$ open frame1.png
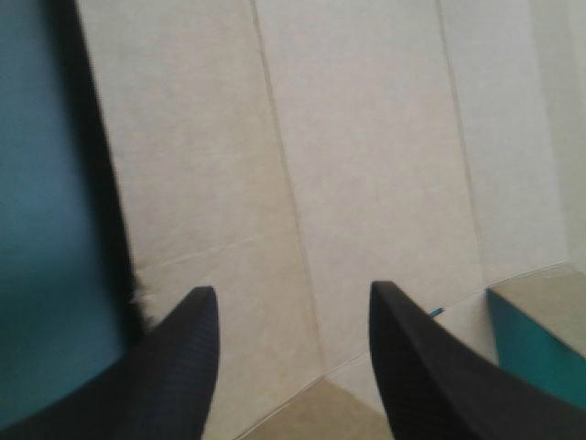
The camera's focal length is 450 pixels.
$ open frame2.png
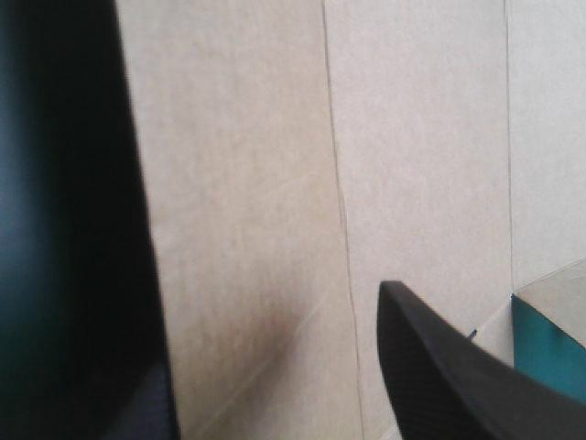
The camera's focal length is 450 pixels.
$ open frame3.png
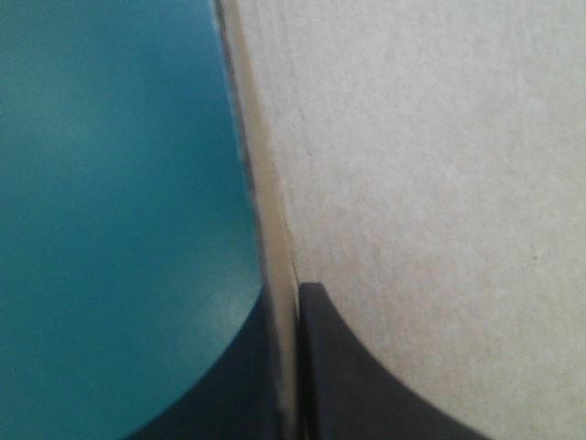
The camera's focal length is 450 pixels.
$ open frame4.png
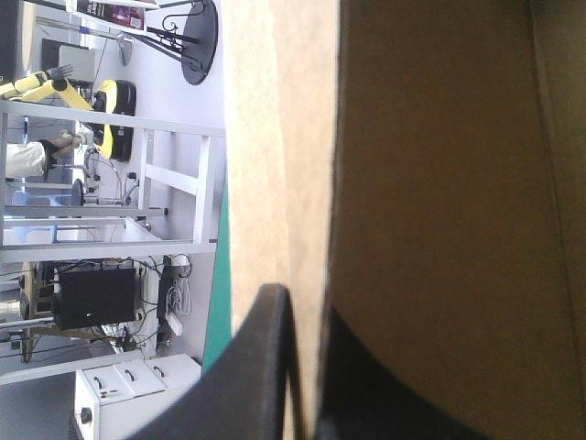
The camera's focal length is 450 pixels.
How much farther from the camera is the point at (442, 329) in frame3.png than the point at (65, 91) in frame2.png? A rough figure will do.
10 centimetres
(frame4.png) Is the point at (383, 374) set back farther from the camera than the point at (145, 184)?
Nope
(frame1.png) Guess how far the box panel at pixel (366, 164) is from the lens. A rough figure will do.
29 centimetres
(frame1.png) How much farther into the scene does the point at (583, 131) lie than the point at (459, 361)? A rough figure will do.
41 centimetres
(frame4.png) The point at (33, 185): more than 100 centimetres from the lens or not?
Yep
